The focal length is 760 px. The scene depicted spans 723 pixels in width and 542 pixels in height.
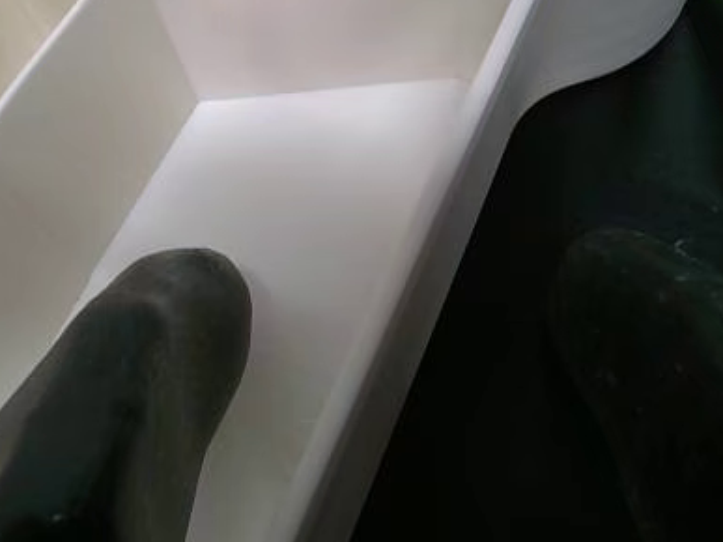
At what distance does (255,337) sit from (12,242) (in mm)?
36

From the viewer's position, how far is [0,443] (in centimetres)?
6.1

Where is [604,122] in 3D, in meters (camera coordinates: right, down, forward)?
(0.040, -0.025, 0.126)

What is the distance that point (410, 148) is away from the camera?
0.122 m

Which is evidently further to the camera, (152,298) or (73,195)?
(73,195)

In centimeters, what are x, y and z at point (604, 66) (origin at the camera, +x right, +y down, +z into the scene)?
(3.9, -3.3, 12.1)

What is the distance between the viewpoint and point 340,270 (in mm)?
114

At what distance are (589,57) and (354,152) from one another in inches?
1.56

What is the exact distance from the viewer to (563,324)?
104mm

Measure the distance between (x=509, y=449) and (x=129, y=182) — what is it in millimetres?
72

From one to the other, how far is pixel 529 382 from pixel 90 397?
6.0 centimetres

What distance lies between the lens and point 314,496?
6.3 centimetres

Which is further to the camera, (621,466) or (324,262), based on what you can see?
(324,262)

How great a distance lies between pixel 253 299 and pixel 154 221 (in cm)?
2.4

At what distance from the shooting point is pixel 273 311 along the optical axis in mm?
113

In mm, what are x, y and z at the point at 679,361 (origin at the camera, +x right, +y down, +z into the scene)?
(29, 8, 72)

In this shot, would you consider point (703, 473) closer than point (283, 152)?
Yes

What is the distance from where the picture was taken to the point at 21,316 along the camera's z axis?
105 mm

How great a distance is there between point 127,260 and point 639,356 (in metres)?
0.079

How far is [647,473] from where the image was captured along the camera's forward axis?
79mm

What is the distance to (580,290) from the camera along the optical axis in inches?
3.83
